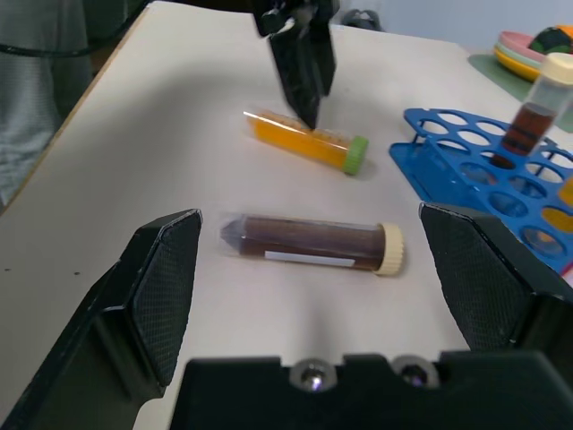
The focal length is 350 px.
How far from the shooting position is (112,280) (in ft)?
0.213

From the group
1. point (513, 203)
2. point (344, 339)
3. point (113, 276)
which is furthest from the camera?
point (513, 203)

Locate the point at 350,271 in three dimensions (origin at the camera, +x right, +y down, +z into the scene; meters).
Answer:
(0.041, 0.035, 0.219)

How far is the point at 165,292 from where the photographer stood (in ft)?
0.244

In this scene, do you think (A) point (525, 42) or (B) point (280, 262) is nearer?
(B) point (280, 262)

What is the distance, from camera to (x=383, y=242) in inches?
8.44

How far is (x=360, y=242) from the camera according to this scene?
21.2cm

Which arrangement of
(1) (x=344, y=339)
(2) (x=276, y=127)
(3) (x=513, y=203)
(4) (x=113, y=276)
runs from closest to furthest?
(4) (x=113, y=276), (1) (x=344, y=339), (3) (x=513, y=203), (2) (x=276, y=127)

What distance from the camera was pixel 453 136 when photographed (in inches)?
11.53

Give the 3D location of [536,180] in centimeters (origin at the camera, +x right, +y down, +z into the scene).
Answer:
(18.6, -2.6, 25.7)

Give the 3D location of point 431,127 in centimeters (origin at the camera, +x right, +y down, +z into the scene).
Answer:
(14.4, -8.6, 34.4)

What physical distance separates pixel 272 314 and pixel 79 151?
196 mm

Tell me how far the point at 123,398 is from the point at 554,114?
1.086ft

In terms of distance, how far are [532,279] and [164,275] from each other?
70 mm

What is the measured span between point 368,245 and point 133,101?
259 millimetres

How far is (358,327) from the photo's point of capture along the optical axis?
190mm

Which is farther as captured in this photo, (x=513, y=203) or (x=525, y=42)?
(x=525, y=42)

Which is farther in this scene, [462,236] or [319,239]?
[319,239]

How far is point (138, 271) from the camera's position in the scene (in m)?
0.066

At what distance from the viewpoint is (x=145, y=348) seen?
64 mm

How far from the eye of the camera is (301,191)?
0.269m

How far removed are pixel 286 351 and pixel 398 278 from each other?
89mm
